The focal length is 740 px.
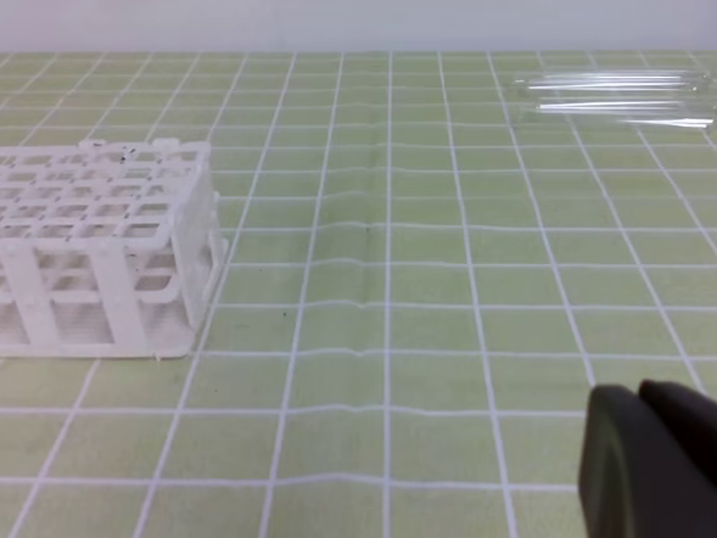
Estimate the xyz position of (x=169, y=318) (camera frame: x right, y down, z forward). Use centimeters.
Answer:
(-9.6, 2.5, 37.7)

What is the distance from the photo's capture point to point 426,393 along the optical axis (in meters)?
0.344

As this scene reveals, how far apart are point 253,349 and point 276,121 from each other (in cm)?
28.6

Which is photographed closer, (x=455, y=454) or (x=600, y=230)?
(x=455, y=454)

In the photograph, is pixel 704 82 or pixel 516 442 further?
pixel 704 82

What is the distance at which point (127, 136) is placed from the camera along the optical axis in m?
0.584

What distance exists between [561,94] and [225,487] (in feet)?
1.565

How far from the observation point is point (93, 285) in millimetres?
353

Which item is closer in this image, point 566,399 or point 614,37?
point 566,399

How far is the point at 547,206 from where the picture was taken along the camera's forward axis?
487mm

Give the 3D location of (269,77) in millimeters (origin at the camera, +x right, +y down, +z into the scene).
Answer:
(-82, -177, 688)

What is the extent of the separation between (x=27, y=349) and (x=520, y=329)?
24.9 centimetres

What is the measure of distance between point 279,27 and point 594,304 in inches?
18.78

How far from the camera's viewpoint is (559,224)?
468 mm

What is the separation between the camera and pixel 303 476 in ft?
0.999

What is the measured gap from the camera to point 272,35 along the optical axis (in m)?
0.749

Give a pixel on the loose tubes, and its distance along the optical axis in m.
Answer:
(610,97), 0.635 m

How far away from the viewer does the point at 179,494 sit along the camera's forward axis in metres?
0.297
